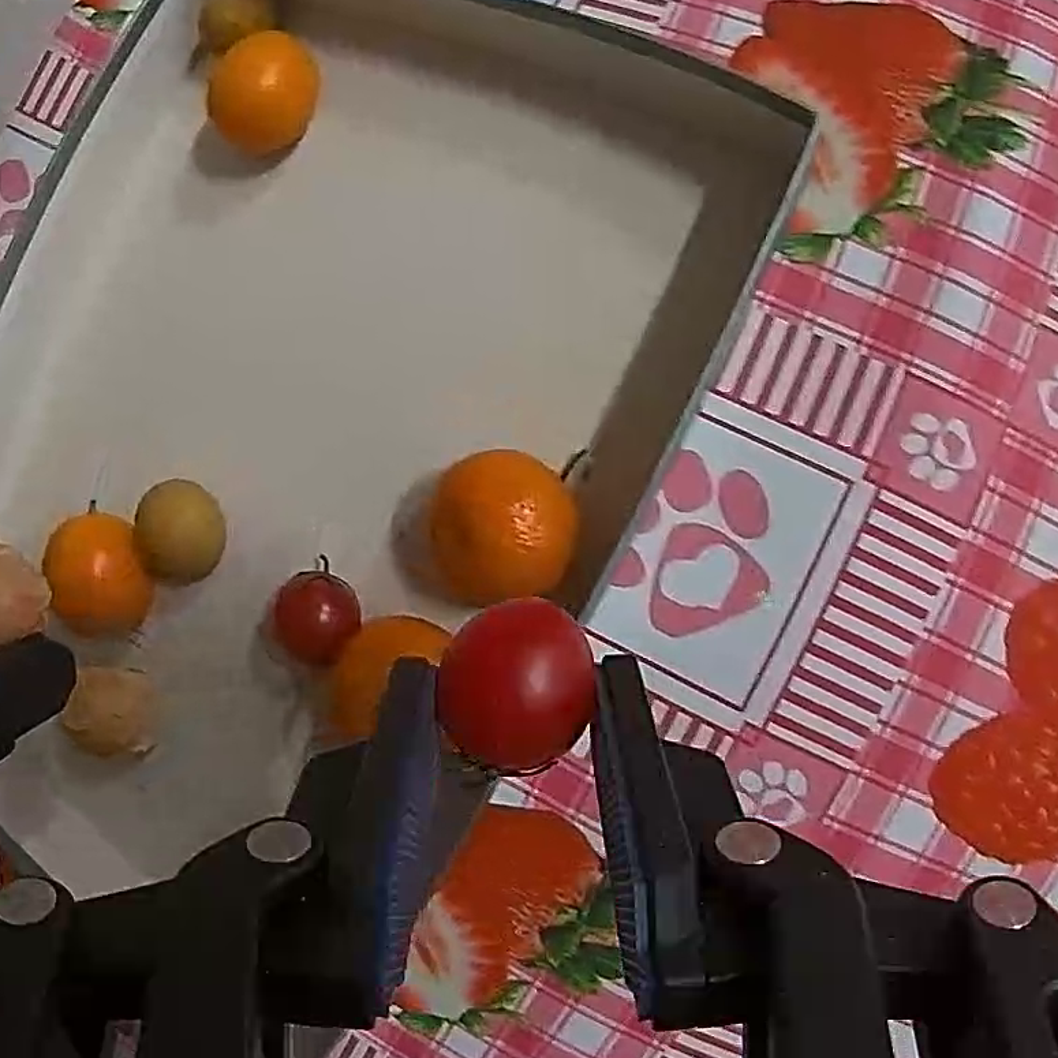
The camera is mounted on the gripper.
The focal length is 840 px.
Query: Is the small red tomato at (518, 680) small enough across to fit a 4 cm opening?
Options: No | Yes
Result: Yes
